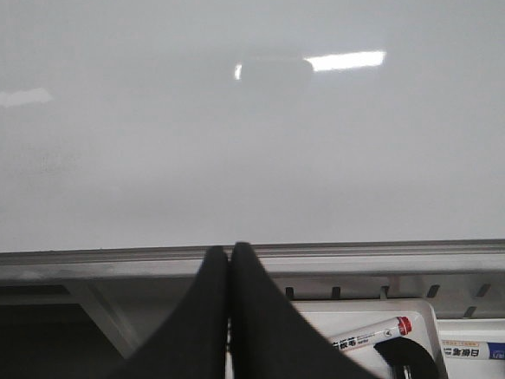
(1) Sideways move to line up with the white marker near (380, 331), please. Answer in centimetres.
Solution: 12.9 centimetres to the right
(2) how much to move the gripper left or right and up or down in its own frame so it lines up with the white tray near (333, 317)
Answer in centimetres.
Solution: 9.2 centimetres to the right, 19.1 centimetres down
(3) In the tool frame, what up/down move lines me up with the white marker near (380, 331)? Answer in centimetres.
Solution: 19.2 centimetres down
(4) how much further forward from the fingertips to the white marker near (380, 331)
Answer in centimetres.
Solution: roughly 19.0 centimetres
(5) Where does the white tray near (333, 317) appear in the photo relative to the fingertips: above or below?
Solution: below
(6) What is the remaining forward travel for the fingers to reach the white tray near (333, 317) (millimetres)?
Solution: roughly 205 millimetres
